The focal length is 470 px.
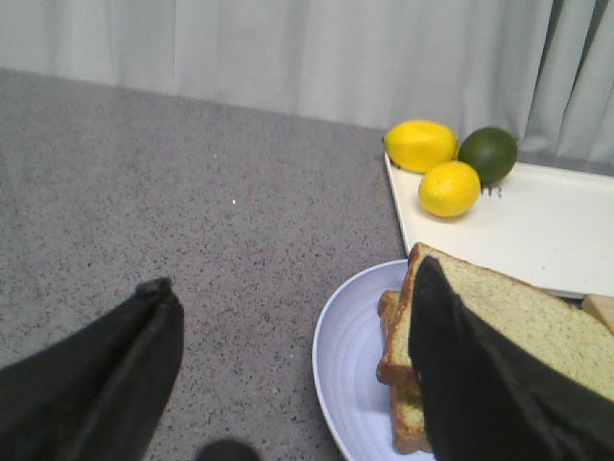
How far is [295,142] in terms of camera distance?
62.5 centimetres

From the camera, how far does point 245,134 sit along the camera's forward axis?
62.3cm

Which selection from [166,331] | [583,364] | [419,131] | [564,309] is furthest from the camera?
[419,131]

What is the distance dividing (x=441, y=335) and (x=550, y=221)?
19.16 inches

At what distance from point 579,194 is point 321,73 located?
14.82 inches

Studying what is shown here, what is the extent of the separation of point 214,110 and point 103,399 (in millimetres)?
636

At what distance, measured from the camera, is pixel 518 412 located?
7.2cm

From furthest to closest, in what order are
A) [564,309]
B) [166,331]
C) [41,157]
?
1. [41,157]
2. [564,309]
3. [166,331]

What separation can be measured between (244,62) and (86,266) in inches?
16.11

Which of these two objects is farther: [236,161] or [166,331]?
[236,161]

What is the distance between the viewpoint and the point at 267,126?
660 millimetres

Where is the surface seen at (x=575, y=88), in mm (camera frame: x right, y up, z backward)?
(379, 171, -674)

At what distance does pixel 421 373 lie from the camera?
4.17 inches

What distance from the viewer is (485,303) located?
30.2 centimetres

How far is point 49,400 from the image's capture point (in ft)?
0.206

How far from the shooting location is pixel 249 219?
0.453 m

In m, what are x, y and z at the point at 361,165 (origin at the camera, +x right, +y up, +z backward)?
(0.067, 0.054, -0.589)

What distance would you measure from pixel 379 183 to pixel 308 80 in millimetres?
222

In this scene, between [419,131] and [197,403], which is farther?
[419,131]

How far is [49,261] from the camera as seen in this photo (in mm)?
365

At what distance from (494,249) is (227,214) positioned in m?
0.261

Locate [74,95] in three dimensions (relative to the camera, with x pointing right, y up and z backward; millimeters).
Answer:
(-321, 156, -653)
